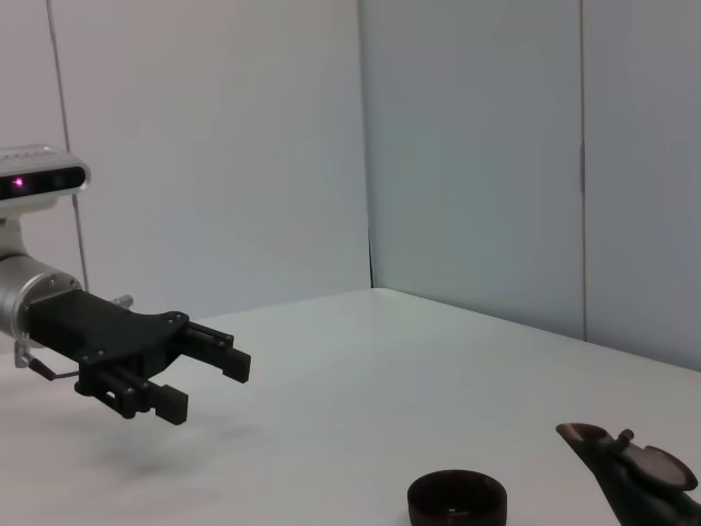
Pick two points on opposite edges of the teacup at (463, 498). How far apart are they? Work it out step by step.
True span ≈ 5.3 cm
Opposite edges: (408, 498), (506, 498)
Apparent span = 506 − 408 = 98 px
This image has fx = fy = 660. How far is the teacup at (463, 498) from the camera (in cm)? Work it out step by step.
Depth = focal length × true span ÷ apparent span = 660 × 5.3 ÷ 98 = 35.7 cm
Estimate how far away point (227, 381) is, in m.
0.62
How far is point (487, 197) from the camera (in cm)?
79.0
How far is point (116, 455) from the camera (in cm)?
47.5
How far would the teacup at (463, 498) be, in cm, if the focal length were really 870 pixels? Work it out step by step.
Depth = focal length × true span ÷ apparent span = 870 × 5.3 ÷ 98 = 47.1 cm
